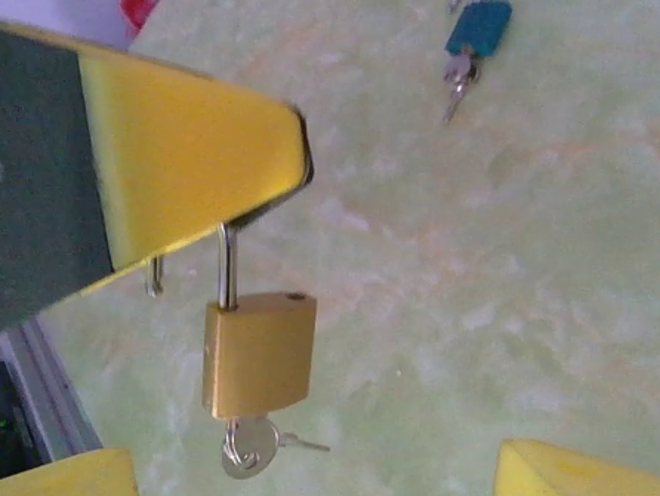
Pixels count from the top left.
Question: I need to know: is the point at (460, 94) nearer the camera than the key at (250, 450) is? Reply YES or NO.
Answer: NO

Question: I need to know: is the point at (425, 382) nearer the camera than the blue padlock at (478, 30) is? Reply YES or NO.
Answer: YES

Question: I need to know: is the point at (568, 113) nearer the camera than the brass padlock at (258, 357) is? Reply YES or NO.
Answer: NO

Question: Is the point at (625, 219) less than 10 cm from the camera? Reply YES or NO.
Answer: NO

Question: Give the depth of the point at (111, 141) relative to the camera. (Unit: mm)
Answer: 90 mm

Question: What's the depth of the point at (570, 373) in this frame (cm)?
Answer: 19.6 cm

